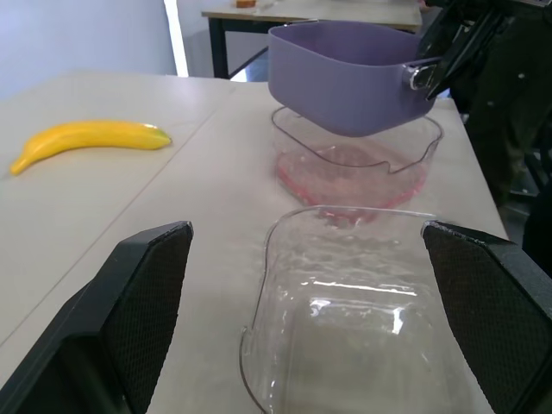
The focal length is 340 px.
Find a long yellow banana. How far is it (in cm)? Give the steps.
Pixel: (87, 136)
Opposite edges: (20, 153), (158, 127)
Size in pixels = sqrt((158 - 20)^2 + (153 - 127)^2) = 140 px
True size: about 16.9 cm
Depth = focal length * true size / size in pixels = 340 * 16.9 / 140 = 41.0 cm
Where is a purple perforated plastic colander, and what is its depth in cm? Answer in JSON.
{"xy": [344, 81], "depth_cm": 26.3}
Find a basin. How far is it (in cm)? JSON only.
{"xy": [344, 168], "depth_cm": 29.8}
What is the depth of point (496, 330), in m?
0.07
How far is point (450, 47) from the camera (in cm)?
28.4
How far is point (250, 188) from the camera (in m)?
0.38
